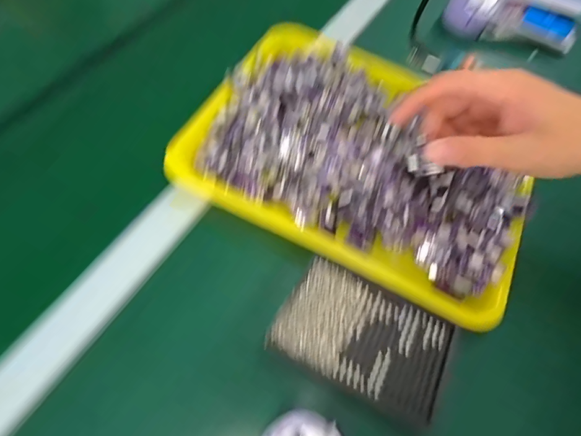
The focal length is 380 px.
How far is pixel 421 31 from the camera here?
2.391 feet

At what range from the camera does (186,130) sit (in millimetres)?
369

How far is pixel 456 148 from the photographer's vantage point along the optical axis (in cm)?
27.4

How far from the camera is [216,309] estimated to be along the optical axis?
527mm

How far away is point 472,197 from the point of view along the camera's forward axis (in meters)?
0.363

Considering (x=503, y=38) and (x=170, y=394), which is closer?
(x=170, y=394)

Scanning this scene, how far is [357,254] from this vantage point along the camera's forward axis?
1.085ft

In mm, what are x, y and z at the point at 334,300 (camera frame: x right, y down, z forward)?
(37, 70, 321)

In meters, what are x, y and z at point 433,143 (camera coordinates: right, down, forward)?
(0.106, -0.055, 0.280)

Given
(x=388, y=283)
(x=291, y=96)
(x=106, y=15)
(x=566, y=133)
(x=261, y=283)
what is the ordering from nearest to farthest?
1. (x=566, y=133)
2. (x=388, y=283)
3. (x=291, y=96)
4. (x=261, y=283)
5. (x=106, y=15)

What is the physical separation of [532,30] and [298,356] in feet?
1.744

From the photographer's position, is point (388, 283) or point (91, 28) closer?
point (388, 283)

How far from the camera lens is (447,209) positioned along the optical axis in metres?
0.366

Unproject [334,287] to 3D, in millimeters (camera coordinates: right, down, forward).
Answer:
(38, 60, 325)

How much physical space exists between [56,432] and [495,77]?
0.482 metres

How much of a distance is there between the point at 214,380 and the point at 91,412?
14.3cm

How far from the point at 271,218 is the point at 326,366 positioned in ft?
0.437

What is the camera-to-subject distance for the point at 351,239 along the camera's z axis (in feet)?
1.133

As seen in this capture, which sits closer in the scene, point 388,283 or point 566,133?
point 566,133

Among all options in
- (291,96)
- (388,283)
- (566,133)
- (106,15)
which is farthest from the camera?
(106,15)

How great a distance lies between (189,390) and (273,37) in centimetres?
43.5

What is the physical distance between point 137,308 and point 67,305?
0.283ft

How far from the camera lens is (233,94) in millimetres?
398
